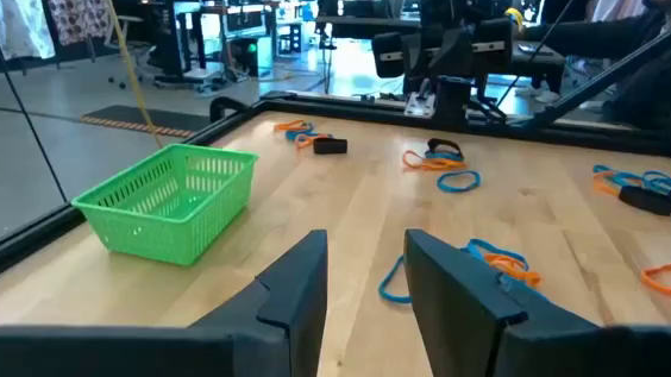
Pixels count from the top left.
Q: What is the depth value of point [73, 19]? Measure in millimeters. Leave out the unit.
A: 4029
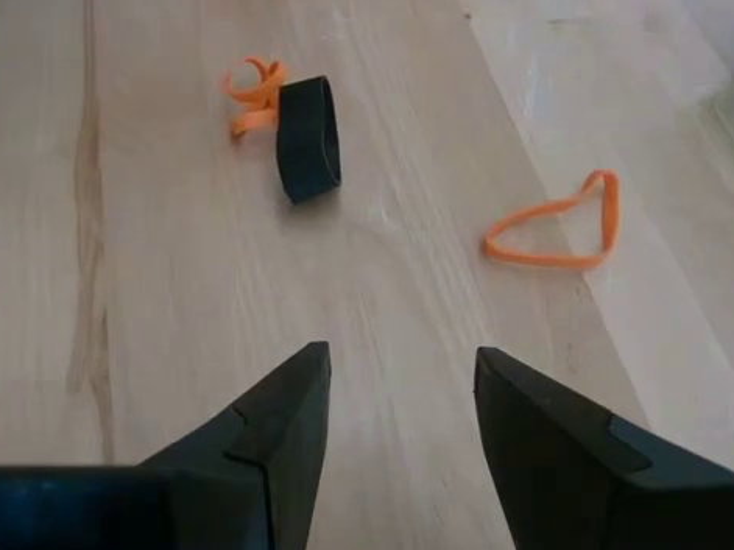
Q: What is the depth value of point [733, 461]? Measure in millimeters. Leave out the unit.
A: 187
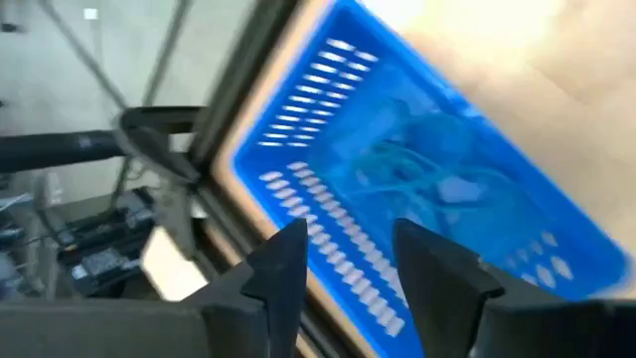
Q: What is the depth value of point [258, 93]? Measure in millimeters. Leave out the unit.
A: 240
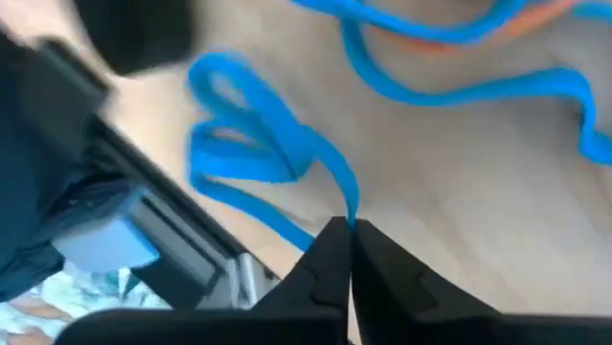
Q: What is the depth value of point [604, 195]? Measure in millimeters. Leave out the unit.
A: 81
